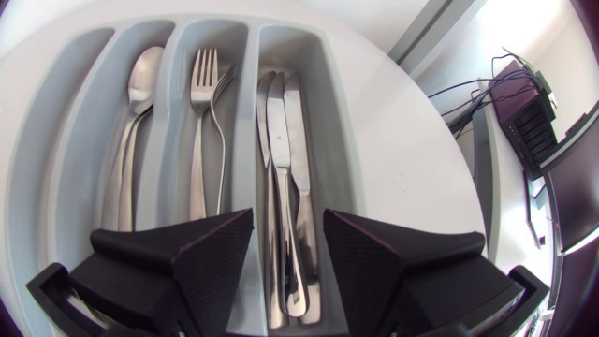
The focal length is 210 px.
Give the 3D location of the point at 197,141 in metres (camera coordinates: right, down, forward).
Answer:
(-0.072, -0.012, 0.151)

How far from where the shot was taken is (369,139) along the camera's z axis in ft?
0.70

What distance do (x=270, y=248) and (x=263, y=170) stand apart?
0.192 feet

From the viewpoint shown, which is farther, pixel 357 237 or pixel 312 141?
pixel 312 141

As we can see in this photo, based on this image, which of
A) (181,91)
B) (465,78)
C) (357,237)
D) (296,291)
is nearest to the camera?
(357,237)

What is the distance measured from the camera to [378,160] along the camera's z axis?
0.20m

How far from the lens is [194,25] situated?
14.2cm

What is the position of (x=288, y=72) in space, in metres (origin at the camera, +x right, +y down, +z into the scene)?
(-0.002, -0.086, 0.203)

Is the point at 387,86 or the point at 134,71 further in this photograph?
the point at 387,86

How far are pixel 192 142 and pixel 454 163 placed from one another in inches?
13.14

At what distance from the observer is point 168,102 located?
0.433 feet

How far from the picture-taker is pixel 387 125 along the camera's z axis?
0.758 feet

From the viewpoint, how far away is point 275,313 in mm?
118

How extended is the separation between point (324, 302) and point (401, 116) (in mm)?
232

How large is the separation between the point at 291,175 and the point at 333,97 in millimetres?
66

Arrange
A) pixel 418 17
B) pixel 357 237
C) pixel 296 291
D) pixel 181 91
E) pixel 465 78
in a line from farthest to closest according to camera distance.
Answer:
pixel 465 78 > pixel 418 17 > pixel 181 91 > pixel 296 291 > pixel 357 237

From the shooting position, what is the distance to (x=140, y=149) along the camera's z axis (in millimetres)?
139

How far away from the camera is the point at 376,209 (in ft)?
0.59

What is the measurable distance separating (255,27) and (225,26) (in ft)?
0.09

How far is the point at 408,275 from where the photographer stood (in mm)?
48

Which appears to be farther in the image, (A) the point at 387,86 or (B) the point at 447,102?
(B) the point at 447,102

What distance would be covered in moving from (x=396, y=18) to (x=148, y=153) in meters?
0.64

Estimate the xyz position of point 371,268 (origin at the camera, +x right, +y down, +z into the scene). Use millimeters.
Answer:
(30, 41, 68)
